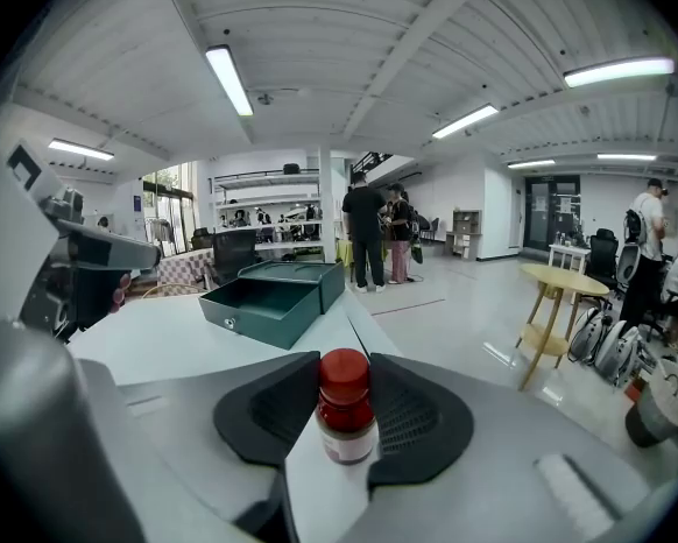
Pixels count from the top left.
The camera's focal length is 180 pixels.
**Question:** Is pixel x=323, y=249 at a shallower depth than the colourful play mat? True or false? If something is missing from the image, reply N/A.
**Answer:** N/A

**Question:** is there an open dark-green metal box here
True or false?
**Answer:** True

